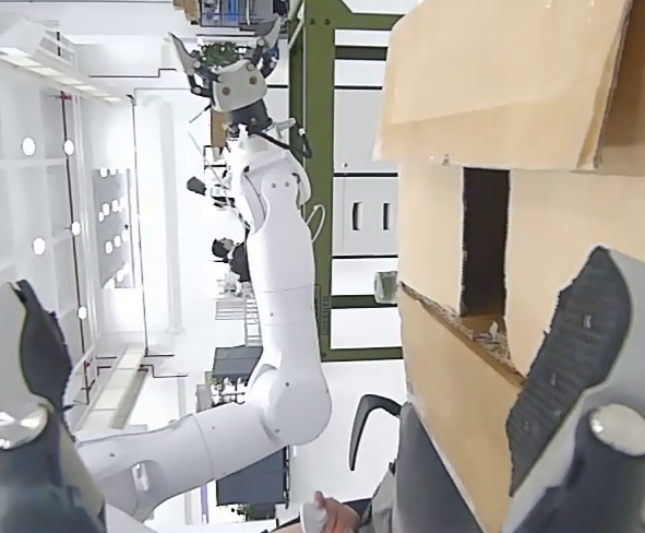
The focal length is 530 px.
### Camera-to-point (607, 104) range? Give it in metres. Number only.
0.18

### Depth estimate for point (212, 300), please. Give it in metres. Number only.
6.83

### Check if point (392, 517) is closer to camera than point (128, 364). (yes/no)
yes

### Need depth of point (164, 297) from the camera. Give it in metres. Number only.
6.93

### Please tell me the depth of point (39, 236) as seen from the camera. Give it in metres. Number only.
6.39

